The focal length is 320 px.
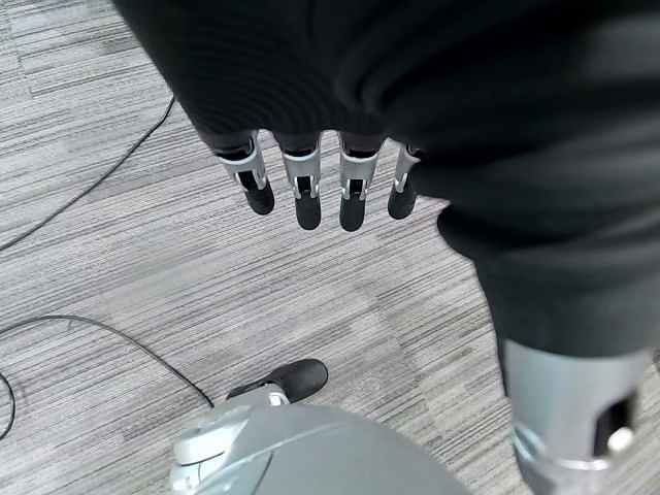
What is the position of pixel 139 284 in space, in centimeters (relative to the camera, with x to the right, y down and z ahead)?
(-36.4, 3.0, 59.2)

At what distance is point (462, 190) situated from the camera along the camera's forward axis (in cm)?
6.3

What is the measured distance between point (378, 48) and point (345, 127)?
32mm

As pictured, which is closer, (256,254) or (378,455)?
(378,455)

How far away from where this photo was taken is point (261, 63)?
6.3 centimetres

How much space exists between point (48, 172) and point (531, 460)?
84.5 centimetres

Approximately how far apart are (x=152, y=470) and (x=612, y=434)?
641 mm

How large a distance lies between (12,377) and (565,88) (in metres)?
0.775

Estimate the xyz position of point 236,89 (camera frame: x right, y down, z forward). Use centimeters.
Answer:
(-2.3, -4.0, 7.3)

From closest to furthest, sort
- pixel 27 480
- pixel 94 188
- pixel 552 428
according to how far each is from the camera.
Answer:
pixel 552 428
pixel 27 480
pixel 94 188

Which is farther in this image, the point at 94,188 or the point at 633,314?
the point at 94,188

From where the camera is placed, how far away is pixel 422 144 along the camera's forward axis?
0.217 feet

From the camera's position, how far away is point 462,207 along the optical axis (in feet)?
0.219

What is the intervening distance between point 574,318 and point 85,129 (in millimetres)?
864

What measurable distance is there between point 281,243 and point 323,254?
0.087m

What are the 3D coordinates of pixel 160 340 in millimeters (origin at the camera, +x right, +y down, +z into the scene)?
(-316, 130, 574)

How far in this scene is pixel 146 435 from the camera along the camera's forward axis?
0.534 m

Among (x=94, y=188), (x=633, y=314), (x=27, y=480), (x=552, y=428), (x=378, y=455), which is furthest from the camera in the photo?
(x=94, y=188)

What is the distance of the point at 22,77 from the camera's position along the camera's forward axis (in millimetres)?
662

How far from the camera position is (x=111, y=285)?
0.585m

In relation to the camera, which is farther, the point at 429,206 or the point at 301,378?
the point at 429,206

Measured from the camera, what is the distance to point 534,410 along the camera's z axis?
8.4 centimetres

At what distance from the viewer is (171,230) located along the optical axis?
0.623m
